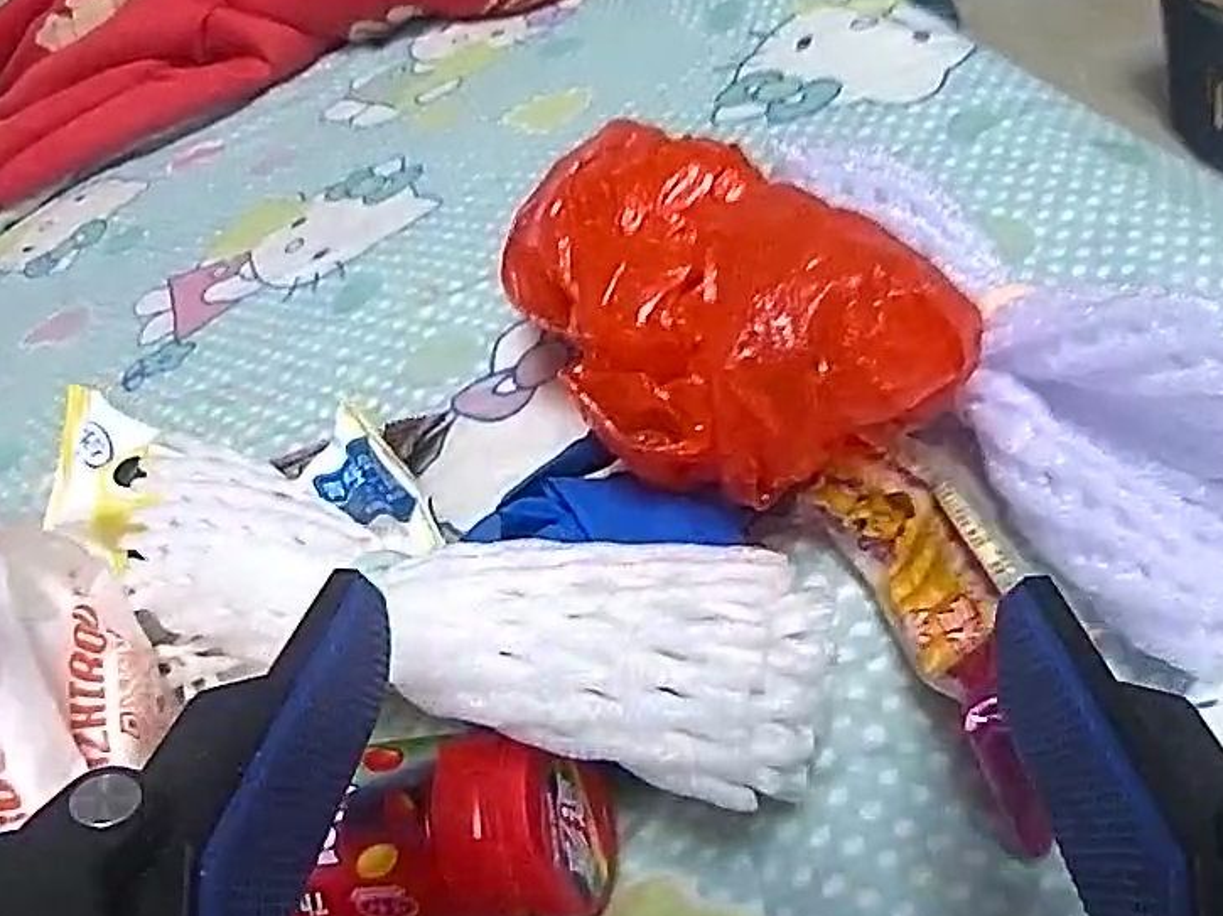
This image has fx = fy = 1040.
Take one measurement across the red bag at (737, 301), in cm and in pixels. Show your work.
Physical size: about 5.8 cm
Edge pixels: (622, 462), (813, 196)
Size in the image = sqrt((813 - 622)^2 + (462 - 196)^2) = 327 px
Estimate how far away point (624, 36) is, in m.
0.433
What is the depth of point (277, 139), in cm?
45.2
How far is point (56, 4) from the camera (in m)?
0.573
